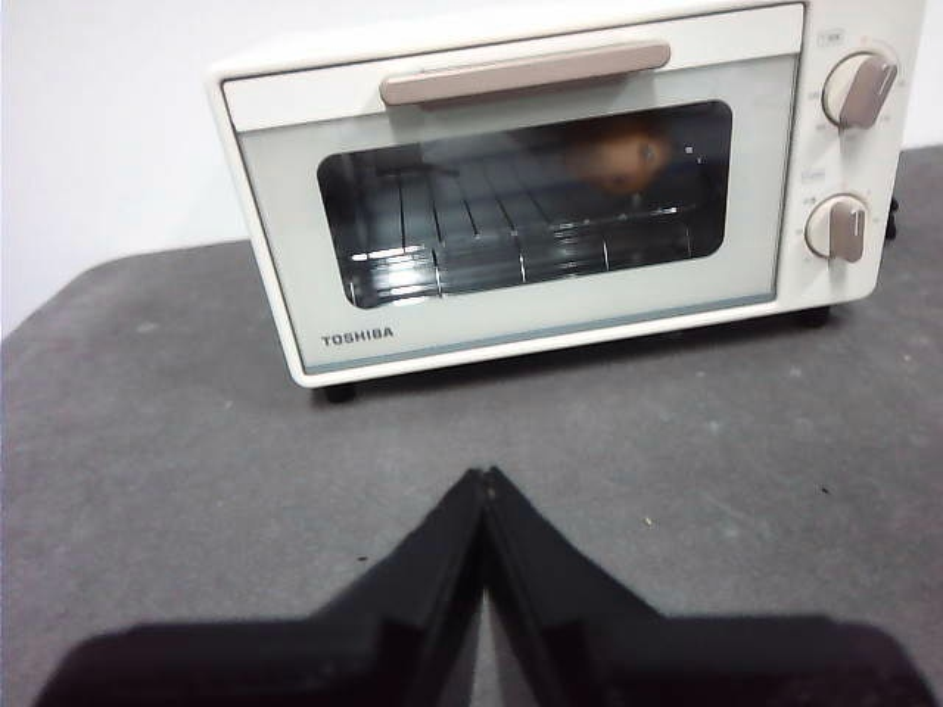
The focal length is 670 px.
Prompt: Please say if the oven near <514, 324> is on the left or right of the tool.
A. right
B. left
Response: A.

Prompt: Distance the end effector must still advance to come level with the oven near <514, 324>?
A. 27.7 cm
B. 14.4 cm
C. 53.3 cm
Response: A.

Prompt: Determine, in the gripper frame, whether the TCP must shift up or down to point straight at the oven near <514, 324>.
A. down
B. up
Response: A.

